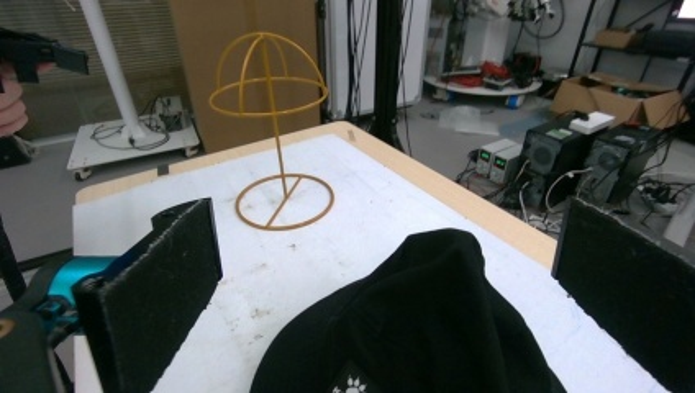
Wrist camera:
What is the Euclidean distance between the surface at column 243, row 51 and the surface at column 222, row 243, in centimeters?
172.6 cm
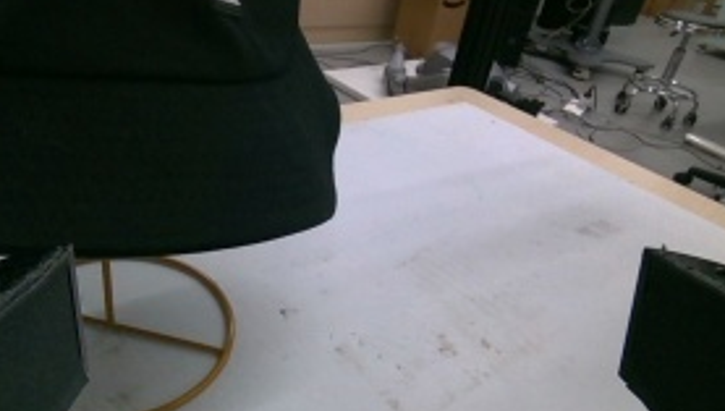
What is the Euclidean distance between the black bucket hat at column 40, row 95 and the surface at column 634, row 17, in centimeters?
426.3 cm
